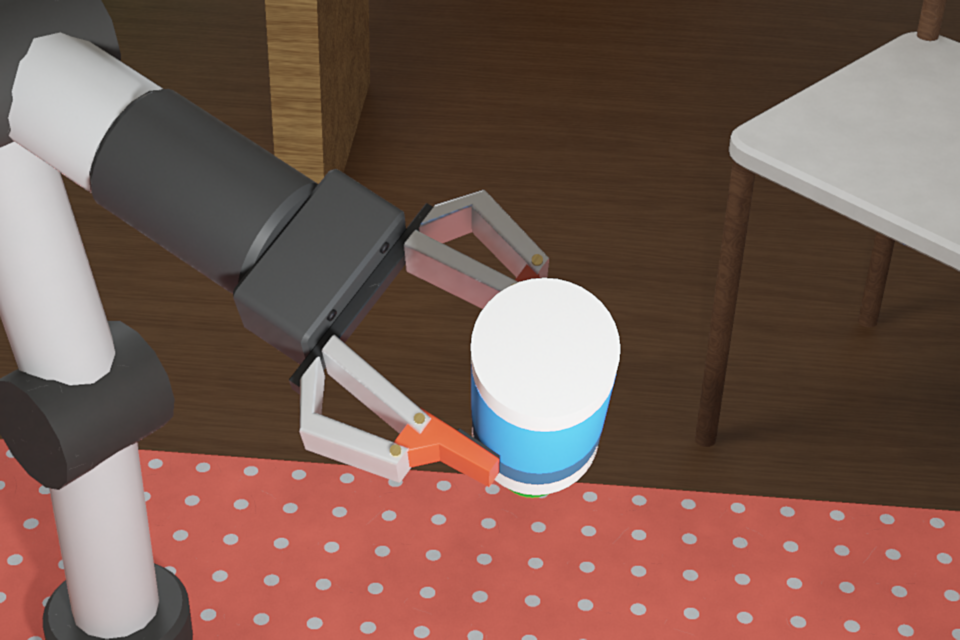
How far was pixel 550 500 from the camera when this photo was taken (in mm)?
1108

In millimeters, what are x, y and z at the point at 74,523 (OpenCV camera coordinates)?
(-226, 114, 899)

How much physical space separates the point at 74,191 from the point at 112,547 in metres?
1.760

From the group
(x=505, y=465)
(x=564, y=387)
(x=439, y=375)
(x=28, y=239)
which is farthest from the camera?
(x=439, y=375)

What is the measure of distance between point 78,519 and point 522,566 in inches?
11.91

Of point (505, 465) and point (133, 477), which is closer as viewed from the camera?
point (505, 465)

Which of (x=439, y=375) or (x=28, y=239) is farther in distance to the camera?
(x=439, y=375)

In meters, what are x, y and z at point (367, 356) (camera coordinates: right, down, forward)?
(-0.158, 0.051, 2.258)

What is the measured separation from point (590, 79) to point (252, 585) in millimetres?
2012

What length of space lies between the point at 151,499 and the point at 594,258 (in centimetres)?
144.0

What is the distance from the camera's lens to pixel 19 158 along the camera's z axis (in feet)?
2.604

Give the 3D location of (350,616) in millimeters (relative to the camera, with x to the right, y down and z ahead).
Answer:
(-82, 187, 1018)

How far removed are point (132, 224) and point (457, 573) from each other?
474 millimetres

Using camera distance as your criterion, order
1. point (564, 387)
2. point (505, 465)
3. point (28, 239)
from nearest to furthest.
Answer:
point (564, 387) → point (505, 465) → point (28, 239)

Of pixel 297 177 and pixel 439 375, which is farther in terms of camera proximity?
pixel 439 375

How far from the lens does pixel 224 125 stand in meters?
0.640

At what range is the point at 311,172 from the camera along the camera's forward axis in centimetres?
243.4

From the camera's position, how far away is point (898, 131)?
187.8cm

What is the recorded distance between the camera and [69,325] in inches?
32.81

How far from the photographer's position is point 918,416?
7.157 ft

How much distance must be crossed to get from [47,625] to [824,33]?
2435mm

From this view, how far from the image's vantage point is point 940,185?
1784mm

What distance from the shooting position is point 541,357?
0.545 metres
